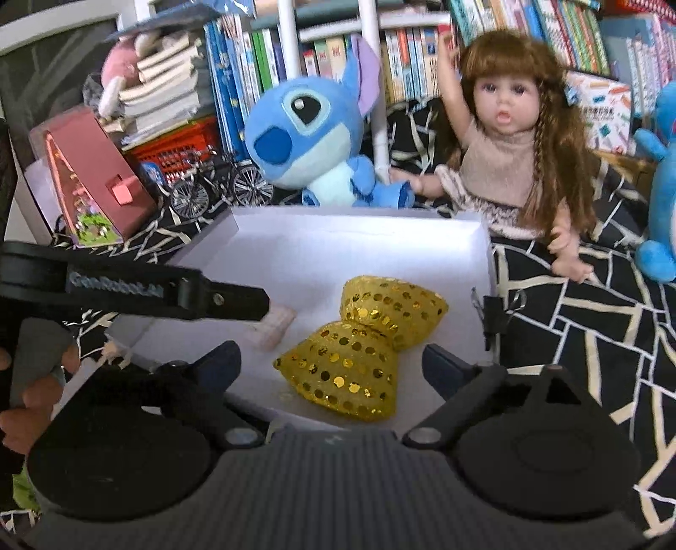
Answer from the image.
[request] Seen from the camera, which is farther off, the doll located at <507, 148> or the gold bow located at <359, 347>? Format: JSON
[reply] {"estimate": "doll"}
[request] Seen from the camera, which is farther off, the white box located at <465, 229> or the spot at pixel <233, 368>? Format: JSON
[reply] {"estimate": "white box located at <465, 229>"}
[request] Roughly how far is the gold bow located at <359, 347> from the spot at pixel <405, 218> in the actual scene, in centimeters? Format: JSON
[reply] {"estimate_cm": 16}
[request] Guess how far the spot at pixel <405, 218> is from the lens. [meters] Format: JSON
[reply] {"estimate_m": 0.30}
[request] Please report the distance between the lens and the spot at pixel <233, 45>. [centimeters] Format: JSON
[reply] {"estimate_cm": 35}
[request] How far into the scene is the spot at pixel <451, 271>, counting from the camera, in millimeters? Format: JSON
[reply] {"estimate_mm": 263}
